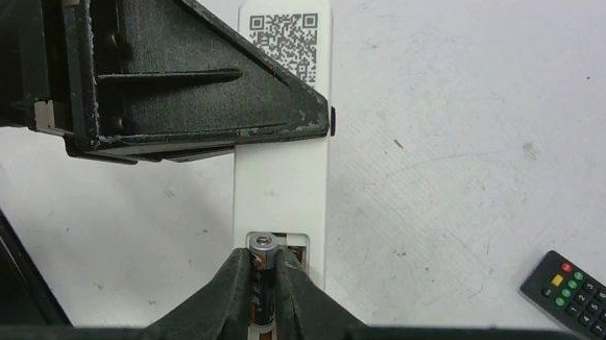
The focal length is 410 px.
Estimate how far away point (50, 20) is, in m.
0.14
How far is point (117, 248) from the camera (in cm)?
38.3
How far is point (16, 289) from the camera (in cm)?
36.5
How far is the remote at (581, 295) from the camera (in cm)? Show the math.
True span ≈ 4.7 cm
Endpoints: (561, 323), (594, 278)
Apparent span = √((594 - 561)² + (323 - 278)²) = 56 px
Distance from the camera = focal length · true span / apparent span = 410 · 4.7 / 56 = 34.4 cm
